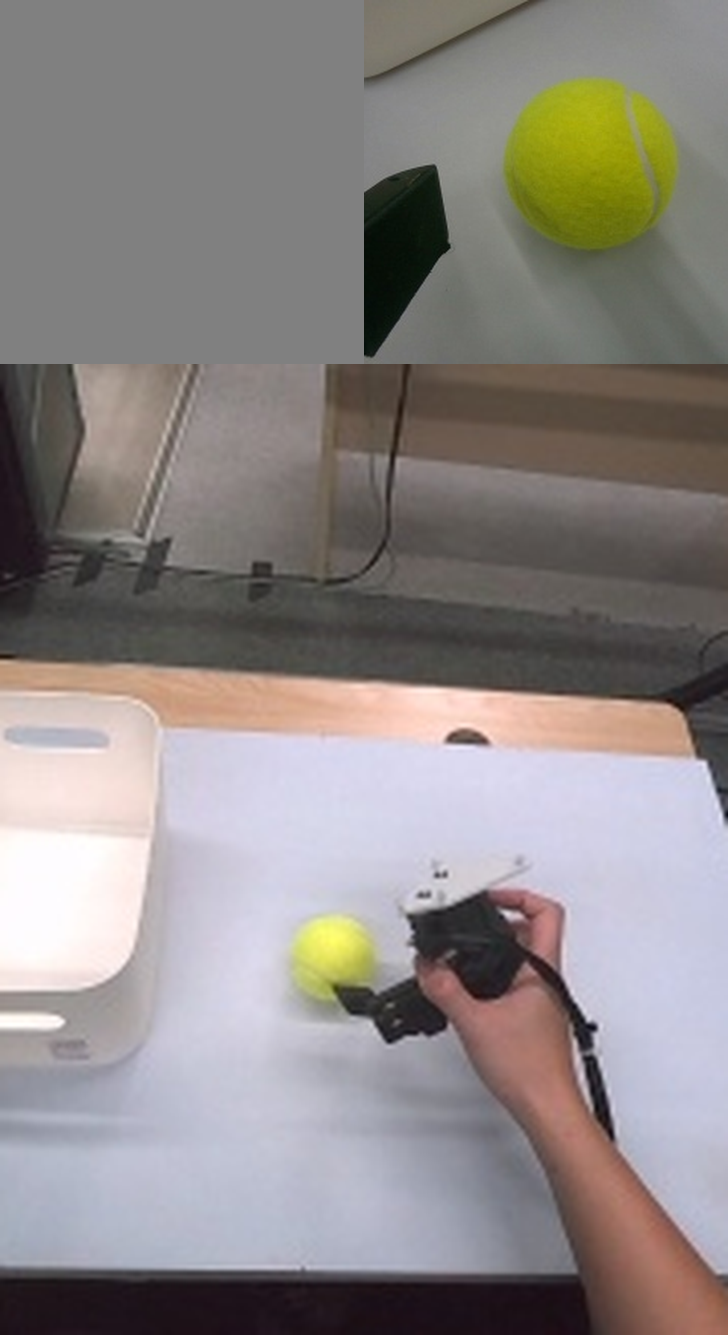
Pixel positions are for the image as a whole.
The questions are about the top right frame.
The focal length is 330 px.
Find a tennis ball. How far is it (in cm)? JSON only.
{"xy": [591, 161], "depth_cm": 10.1}
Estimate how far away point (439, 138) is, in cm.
18.3
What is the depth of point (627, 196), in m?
0.106
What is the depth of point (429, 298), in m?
0.142
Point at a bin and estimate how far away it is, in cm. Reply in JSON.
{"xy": [377, 33], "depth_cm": 18.3}
